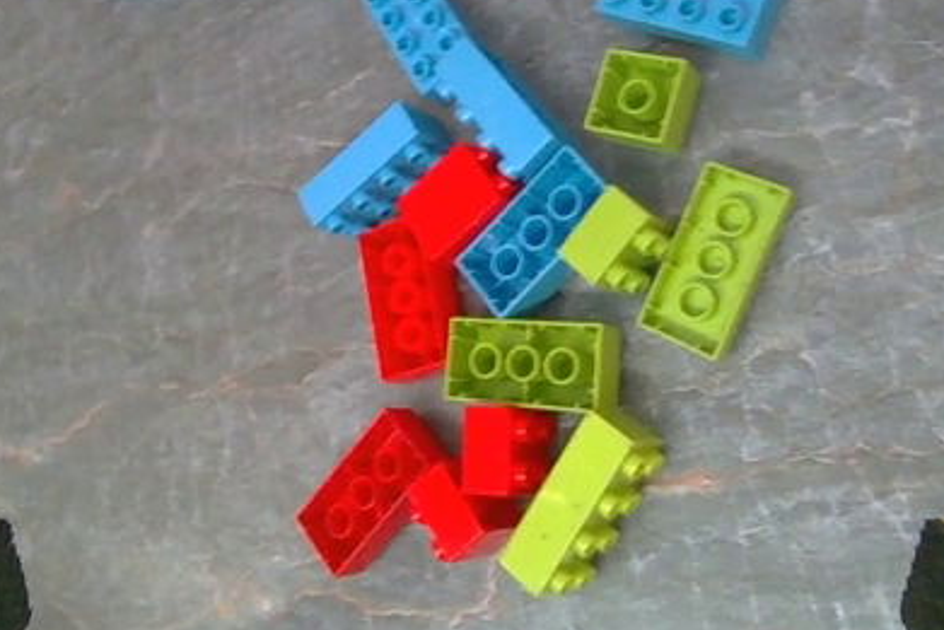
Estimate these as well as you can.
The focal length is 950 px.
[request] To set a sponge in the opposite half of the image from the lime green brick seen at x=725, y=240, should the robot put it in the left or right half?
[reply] left
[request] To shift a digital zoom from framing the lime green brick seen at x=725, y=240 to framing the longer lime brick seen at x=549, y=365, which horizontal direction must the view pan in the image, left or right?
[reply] left
